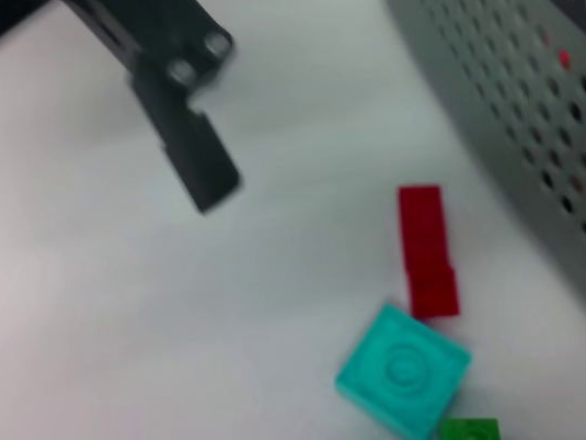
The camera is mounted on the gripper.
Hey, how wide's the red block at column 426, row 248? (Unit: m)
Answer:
about 0.016 meters
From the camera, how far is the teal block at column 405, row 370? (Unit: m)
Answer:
about 0.208 meters
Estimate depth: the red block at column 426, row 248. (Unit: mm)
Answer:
about 232 millimeters
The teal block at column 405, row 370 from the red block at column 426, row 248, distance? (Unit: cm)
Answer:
about 4.4 centimeters
